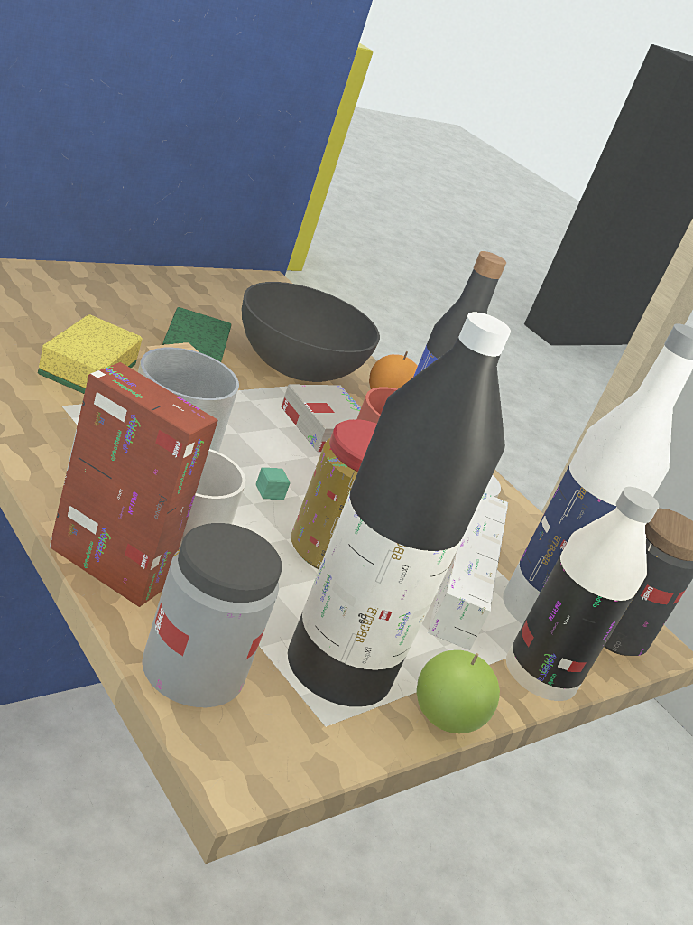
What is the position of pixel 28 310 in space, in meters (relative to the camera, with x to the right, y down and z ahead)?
(-0.353, -0.169, 1.160)

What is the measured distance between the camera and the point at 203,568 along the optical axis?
0.69 m

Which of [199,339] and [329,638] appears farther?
[199,339]

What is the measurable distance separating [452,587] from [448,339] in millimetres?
320

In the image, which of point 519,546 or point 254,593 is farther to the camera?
point 519,546

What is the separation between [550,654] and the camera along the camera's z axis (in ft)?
2.84

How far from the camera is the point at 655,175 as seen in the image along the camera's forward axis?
371.1cm

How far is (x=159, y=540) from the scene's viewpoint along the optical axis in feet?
2.57

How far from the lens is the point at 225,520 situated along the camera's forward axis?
851mm

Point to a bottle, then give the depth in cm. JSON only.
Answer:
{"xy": [583, 600], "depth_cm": 83.5}

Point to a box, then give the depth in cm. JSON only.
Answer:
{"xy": [470, 577], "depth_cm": 91.5}

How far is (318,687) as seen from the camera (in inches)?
31.34

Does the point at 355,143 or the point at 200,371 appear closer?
the point at 200,371

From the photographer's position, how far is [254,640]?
2.394 ft

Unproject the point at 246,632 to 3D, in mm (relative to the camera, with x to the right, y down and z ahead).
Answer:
(-68, 116, 715)

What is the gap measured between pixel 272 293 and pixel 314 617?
1.956 ft

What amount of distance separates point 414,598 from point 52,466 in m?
0.37

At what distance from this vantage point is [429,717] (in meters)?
0.80

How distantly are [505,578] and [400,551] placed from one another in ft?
1.06
